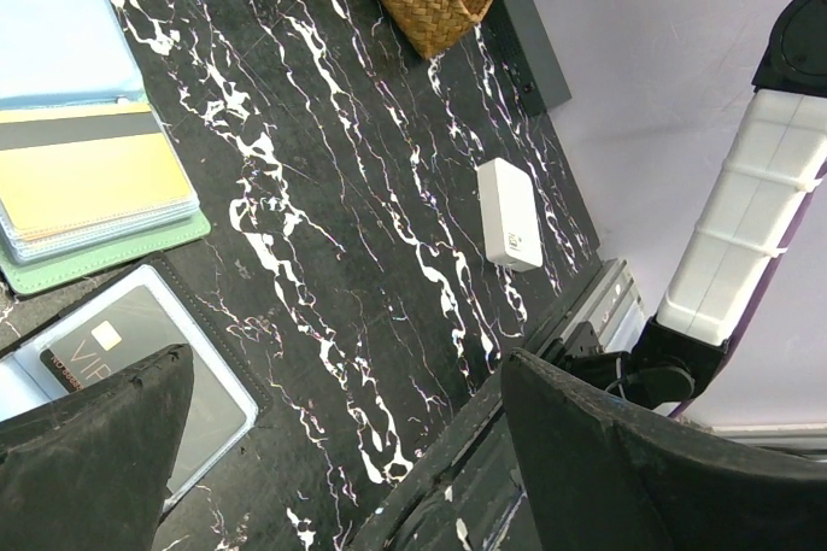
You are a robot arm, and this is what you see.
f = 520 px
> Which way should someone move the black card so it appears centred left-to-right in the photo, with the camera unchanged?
right
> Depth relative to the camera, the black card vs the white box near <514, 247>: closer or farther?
closer
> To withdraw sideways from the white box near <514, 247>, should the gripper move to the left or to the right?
left
